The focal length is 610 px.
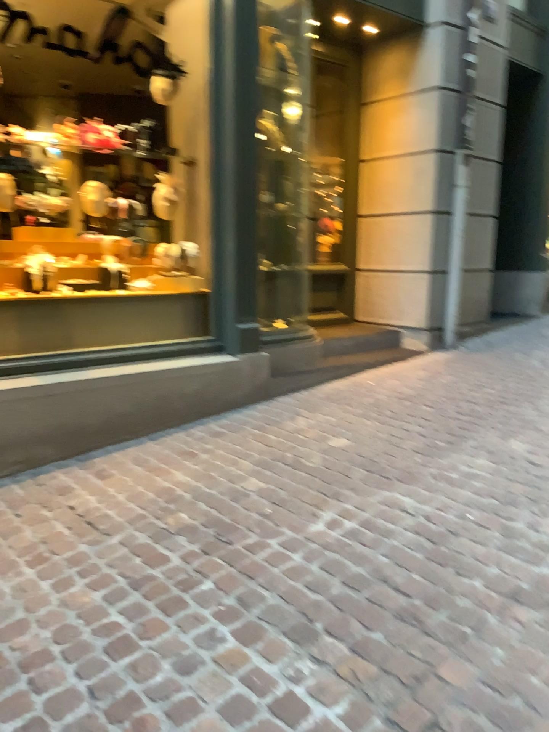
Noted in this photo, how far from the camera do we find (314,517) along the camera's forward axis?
8.24ft

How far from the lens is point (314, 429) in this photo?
3506mm

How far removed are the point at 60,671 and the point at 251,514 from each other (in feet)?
3.32

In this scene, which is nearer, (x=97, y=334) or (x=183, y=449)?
(x=183, y=449)

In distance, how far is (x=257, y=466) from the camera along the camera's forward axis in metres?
3.05

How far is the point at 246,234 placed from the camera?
3.84 meters

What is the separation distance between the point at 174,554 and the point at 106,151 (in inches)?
101

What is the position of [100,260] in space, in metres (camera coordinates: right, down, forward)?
(-1.12, -0.63, 3.94)

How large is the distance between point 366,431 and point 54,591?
6.23 ft

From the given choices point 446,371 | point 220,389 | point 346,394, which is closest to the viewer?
point 220,389

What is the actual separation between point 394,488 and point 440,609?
85cm

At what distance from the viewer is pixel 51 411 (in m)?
3.19

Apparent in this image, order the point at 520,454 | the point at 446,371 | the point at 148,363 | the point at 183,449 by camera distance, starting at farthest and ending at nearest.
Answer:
the point at 446,371 > the point at 148,363 > the point at 183,449 > the point at 520,454

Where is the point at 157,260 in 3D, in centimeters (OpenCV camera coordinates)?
(-79, -66, 413)

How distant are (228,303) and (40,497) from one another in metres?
1.65

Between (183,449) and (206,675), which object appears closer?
(206,675)

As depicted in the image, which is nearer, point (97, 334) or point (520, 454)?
point (520, 454)

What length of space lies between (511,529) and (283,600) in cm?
97

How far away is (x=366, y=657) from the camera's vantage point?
1.72 m

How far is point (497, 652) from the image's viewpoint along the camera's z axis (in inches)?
67.0

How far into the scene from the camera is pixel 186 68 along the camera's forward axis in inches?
159

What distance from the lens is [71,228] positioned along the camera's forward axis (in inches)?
150

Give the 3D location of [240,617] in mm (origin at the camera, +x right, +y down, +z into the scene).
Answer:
(-104, 812, 1907)
